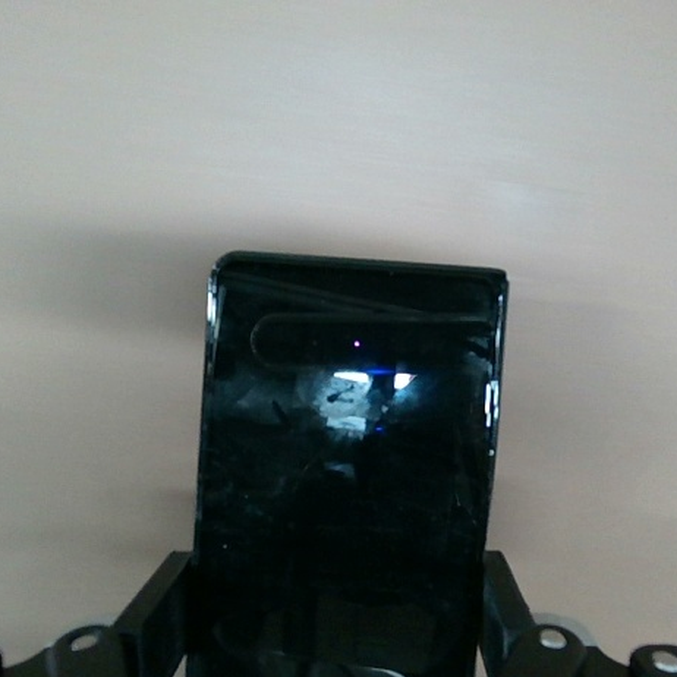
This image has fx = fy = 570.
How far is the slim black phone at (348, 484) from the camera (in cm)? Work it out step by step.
Real span ≈ 6.9 cm
Edge pixels: (198, 476), (490, 492)
Span in the image = √((490 - 198)² + (492 - 476)²) = 292 px
Depth = focal length · real span / span in the image = 570 · 6.9 / 292 = 13.5 cm
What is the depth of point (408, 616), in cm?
13.4
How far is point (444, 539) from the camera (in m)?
0.133
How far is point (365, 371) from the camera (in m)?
0.131
